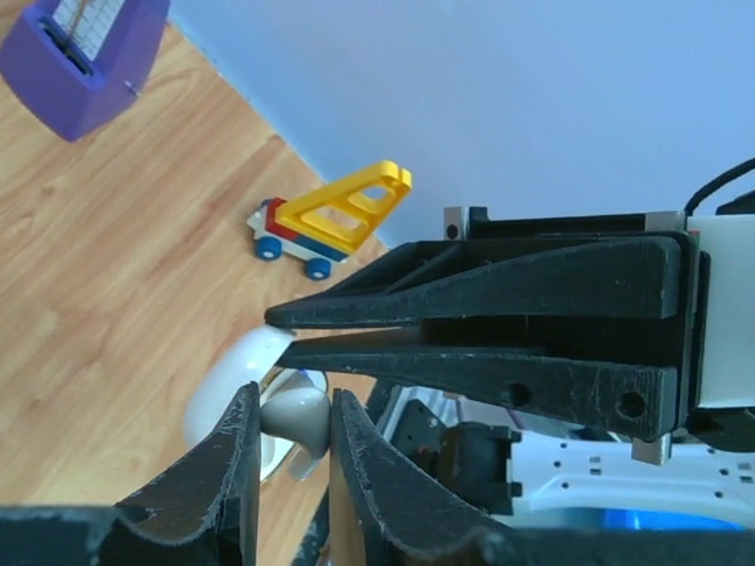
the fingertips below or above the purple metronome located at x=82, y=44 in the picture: below
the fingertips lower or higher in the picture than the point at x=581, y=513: higher
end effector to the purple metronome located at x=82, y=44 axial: 0.390 m
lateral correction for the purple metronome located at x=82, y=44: 0.176 m to the left
